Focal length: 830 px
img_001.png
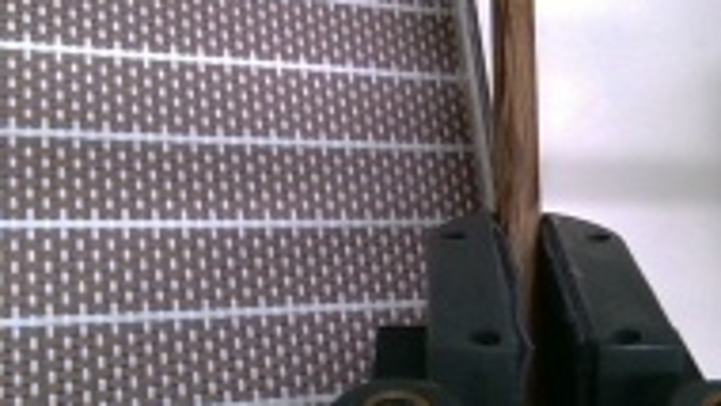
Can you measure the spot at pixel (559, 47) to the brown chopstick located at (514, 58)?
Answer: 3.0cm.
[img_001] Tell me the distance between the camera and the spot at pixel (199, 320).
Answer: 11.0cm.
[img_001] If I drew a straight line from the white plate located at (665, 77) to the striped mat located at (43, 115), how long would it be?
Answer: 10.3cm.
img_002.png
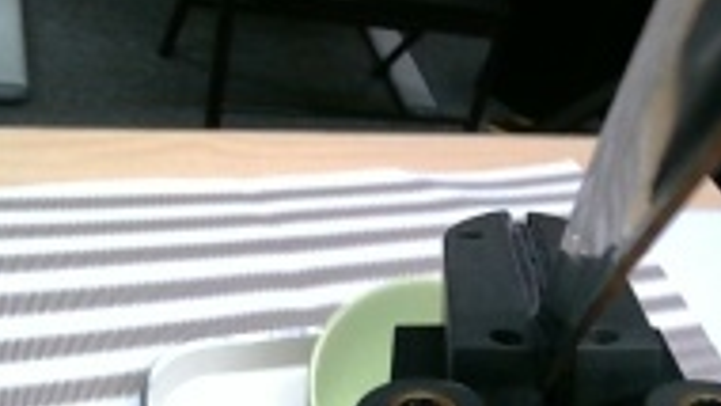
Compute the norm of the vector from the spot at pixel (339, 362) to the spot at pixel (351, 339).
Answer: 1.0cm.
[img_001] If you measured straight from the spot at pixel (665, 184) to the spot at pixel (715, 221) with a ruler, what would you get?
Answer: 1.1cm.
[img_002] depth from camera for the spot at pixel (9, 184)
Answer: 41.1cm.
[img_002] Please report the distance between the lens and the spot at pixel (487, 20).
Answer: 119.2cm.
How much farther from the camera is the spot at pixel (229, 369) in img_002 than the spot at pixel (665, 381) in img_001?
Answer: 27.0cm.
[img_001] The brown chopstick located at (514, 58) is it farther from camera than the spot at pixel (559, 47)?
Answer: No.
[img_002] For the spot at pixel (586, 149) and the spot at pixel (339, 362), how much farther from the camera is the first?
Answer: 27.6cm.
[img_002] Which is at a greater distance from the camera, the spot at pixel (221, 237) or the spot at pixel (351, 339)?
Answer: The spot at pixel (221, 237).
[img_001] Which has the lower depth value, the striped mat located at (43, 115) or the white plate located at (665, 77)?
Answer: The striped mat.
